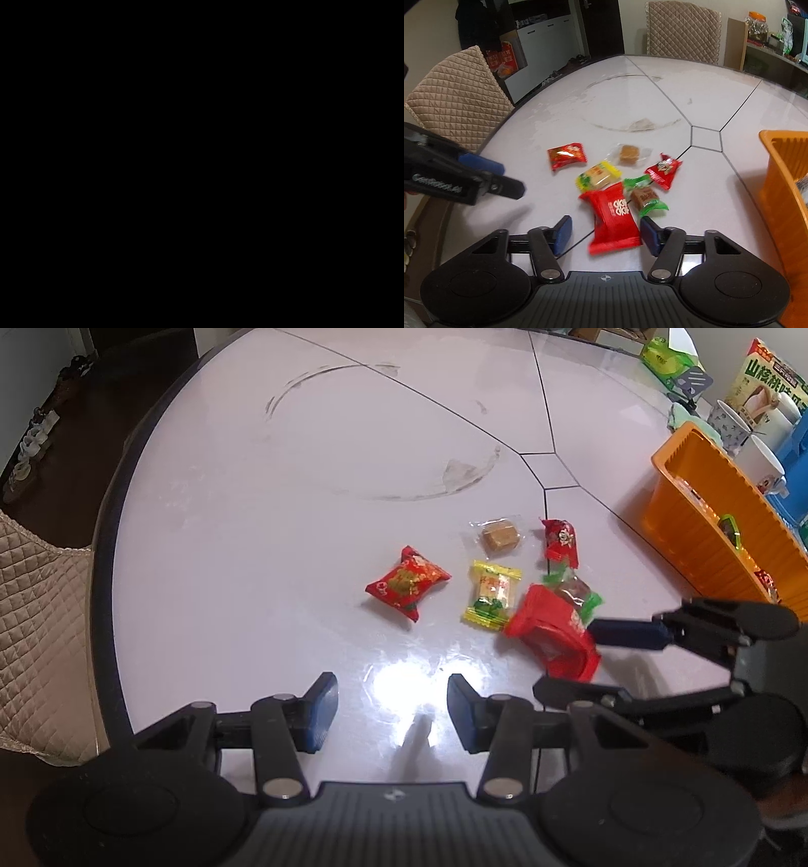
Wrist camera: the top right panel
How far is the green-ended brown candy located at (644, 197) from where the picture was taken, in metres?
0.169 metres
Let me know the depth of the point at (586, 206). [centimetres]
19.4 centimetres
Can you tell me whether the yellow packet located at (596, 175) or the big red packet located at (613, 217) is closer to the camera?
The big red packet
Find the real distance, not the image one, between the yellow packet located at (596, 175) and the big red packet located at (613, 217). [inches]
2.3 inches
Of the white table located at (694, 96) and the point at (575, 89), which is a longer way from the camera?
The point at (575, 89)
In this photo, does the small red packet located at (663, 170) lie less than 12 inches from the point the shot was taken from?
Yes
